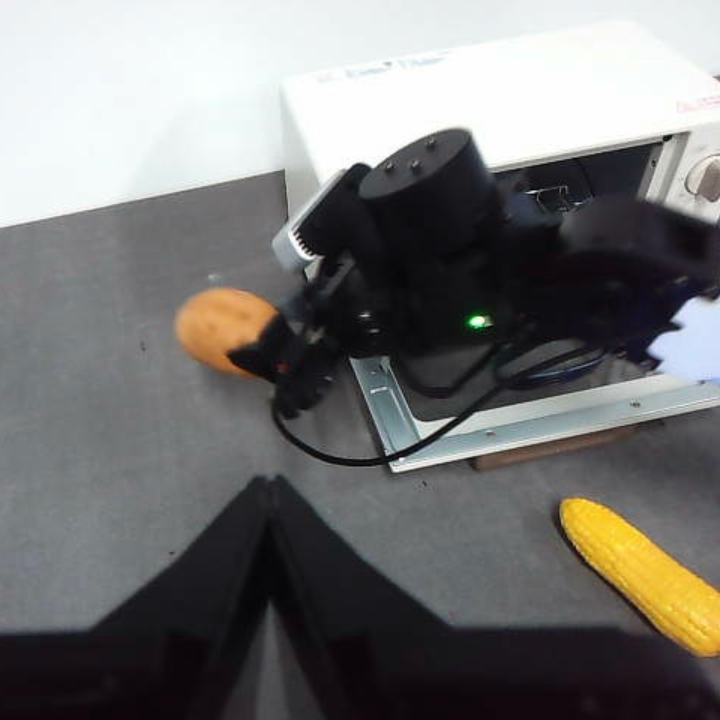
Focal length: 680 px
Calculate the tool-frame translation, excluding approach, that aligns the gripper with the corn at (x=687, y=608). You'd move 27.2 cm to the right and 23.5 cm down.
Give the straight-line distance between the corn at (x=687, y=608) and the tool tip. I'd put it at 44.0 cm.
